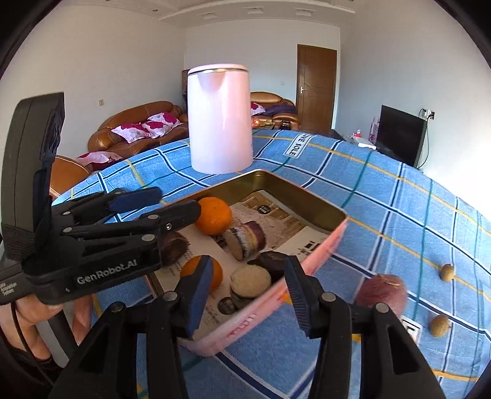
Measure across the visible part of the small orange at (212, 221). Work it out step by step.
Actual size ≈ 4.4 cm
Endpoints: (211, 235), (216, 197)
Size in the image = √((216 - 211)² + (235 - 197)²) = 38 px
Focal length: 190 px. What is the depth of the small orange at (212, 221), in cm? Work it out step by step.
Distance = focal length × actual size / size in the image = 190 × 4.4 / 38 = 22.0 cm
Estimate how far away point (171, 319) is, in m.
0.062
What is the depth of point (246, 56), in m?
2.994
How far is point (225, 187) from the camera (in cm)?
24.5
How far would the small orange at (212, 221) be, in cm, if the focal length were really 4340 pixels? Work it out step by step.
Distance = focal length × actual size / size in the image = 4340 × 4.4 / 38 = 502.5 cm
